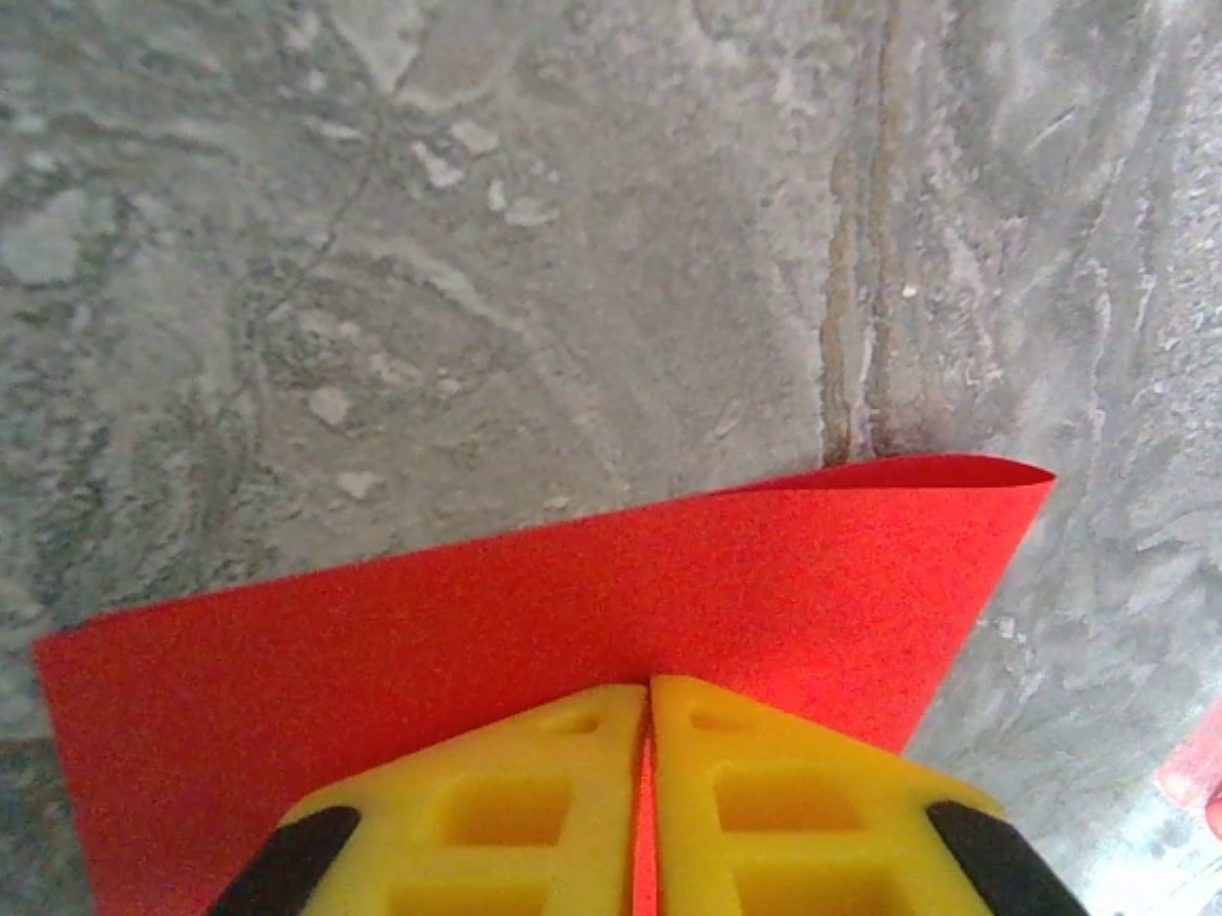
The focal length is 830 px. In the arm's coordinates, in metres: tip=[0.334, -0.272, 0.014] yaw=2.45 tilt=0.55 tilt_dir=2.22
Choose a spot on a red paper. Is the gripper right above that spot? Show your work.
Red paper: pixel (822, 594)
Going straight down, the gripper lands at: (635, 721)
Offset right in the image ≈ 0.024 m
Offset up in the image ≈ 0.009 m
Image right, in the arm's axes = (cos(yaw), sin(yaw)) = (cos(2.45), sin(2.45)) = (-0.770, 0.638)
Image up, in the arm's axes = (-sin(yaw), cos(yaw)) = (-0.638, -0.770)
Move = offset right × image right + offset up × image up = 0.024 × (-0.770, 0.638) + 0.009 × (-0.638, -0.770) = (-0.024, 0.008) m
Target = tip + move = (0.334, -0.272) + (-0.024, 0.008) = (0.310, -0.264) m
Distance to move = √((-0.024)² + 0.008²) = 0.025 m
Lined up (within 0.02 m)? 0.025 ≥ 0.02, so no
